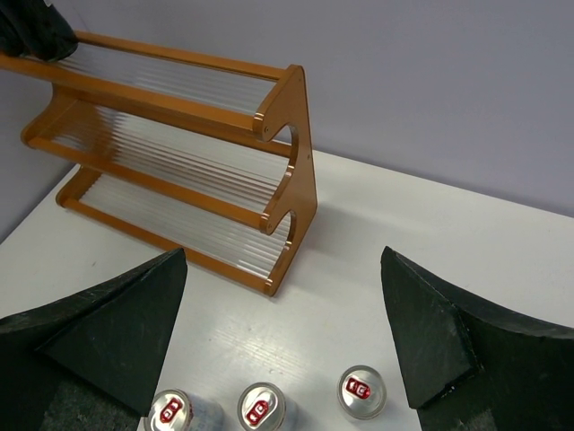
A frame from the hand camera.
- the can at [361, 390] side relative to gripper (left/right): Right
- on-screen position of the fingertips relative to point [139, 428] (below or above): Above
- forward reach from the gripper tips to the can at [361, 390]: 12 millimetres
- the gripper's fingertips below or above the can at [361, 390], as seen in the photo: Above
